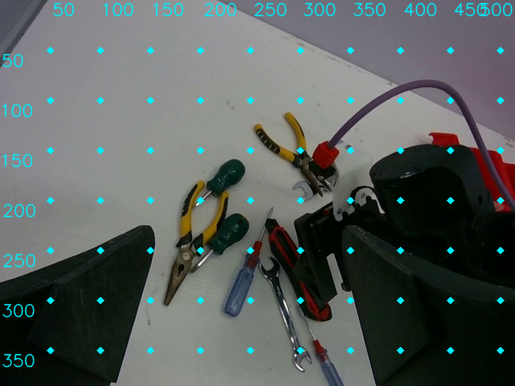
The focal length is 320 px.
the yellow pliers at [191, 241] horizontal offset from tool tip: left by 0.08 meters
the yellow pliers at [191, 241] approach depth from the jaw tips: 0.13 meters
